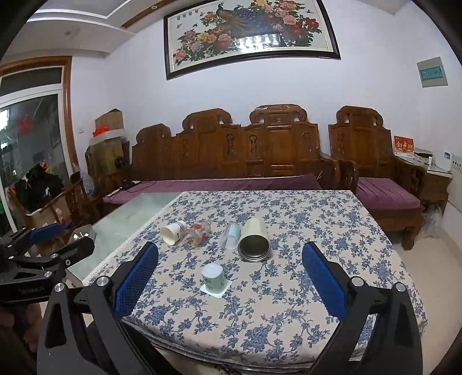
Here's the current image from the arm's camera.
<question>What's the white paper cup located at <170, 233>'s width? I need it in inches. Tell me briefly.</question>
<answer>Around 2.5 inches across.</answer>
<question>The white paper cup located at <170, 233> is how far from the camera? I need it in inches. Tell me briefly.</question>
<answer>Roughly 22.4 inches from the viewpoint.</answer>
